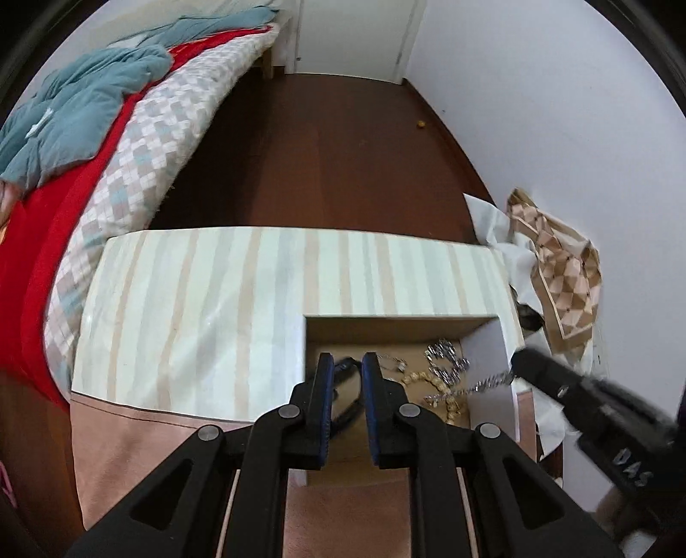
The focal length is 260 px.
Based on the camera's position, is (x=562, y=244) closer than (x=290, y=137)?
Yes

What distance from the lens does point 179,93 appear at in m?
0.395

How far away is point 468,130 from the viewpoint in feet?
3.494

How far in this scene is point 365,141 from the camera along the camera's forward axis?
3.776 feet

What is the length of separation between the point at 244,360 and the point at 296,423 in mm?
173

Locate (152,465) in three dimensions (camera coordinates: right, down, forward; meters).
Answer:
(-0.187, 0.169, 0.160)

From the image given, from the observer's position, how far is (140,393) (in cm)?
18.8

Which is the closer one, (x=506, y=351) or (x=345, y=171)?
(x=506, y=351)

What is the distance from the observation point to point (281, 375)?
0.751ft

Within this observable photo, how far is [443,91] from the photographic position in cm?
118.3

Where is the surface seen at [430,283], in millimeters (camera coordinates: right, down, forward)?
(100, -9, 298)

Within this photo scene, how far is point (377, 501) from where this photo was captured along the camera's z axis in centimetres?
18.8

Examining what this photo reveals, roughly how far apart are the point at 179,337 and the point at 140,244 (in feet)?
0.479

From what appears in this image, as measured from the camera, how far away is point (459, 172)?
1.181m

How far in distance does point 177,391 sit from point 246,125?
1.338m

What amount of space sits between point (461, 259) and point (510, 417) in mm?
212

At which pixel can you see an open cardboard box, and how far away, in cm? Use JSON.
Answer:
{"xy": [395, 324], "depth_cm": 20.9}

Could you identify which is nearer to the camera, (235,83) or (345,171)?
(235,83)
